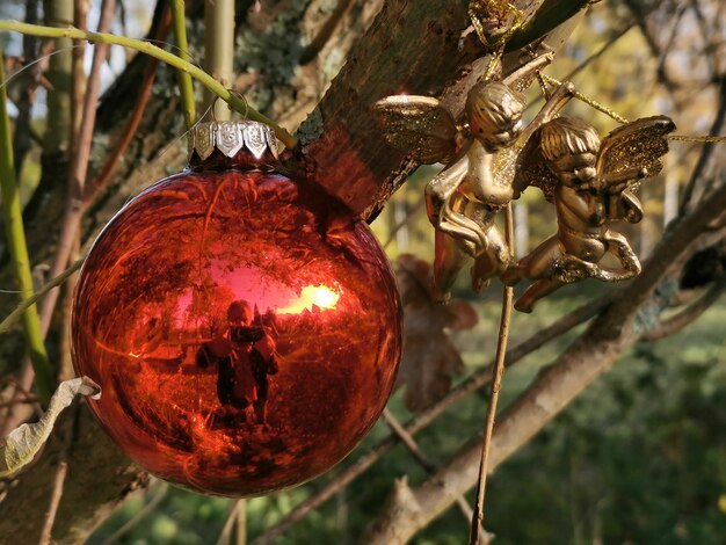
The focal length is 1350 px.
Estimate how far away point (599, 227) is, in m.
0.29
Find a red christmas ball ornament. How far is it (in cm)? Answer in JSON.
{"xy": [236, 324], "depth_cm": 27.3}
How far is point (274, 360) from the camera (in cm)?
27.7
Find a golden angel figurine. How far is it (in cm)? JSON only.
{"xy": [466, 169], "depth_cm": 27.8}
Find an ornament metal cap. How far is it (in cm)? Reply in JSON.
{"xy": [231, 139], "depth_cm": 29.8}
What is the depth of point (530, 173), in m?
0.30
